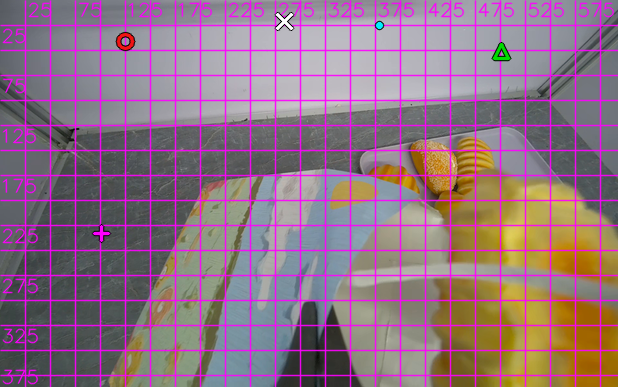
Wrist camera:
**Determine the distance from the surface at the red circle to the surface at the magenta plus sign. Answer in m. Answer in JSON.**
{"estimate_m": 0.300}

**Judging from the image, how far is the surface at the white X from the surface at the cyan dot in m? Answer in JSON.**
{"estimate_m": 0.176}

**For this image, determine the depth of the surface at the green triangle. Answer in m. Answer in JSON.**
{"estimate_m": 0.487}

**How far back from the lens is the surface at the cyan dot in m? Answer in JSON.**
{"estimate_m": 0.404}

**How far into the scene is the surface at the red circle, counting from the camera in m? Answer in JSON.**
{"estimate_m": 0.358}

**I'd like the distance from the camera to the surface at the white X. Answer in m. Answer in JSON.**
{"estimate_m": 0.375}

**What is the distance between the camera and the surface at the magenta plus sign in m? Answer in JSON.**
{"estimate_m": 0.360}

